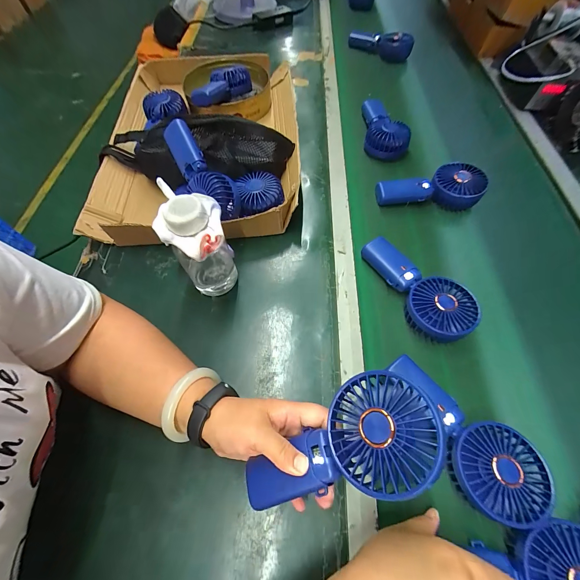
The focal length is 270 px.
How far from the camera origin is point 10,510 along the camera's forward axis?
0.189 metres

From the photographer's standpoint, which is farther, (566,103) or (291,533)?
(566,103)

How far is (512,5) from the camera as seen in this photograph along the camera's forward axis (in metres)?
0.689

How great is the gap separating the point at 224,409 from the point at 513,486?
287mm

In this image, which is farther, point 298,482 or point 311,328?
point 311,328

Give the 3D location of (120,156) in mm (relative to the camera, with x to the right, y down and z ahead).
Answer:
(-310, -244, 499)

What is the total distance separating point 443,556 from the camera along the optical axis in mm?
220

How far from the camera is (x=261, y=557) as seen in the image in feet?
0.864

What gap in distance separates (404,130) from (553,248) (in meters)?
0.338

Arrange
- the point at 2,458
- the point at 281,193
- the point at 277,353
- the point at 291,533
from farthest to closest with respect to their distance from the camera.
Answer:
1. the point at 281,193
2. the point at 277,353
3. the point at 291,533
4. the point at 2,458

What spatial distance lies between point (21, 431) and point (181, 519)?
17.5 cm

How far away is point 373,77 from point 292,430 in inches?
38.95

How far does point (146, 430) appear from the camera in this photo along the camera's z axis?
306 mm

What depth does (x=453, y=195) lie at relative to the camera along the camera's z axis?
0.466 m

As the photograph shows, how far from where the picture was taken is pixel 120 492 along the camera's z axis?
0.956ft

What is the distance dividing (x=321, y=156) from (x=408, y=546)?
56.7 cm

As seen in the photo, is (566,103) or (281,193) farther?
(566,103)

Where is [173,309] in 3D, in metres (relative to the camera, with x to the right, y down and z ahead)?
(-0.171, 0.029, 0.402)

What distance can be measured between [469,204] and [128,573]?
0.666m

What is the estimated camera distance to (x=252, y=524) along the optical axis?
0.274 meters

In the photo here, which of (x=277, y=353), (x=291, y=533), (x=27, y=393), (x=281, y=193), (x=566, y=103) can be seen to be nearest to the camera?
(x=27, y=393)

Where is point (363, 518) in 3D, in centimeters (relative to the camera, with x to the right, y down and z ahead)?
(7.5, 23.5, 28.1)

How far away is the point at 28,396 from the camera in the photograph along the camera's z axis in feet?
0.704
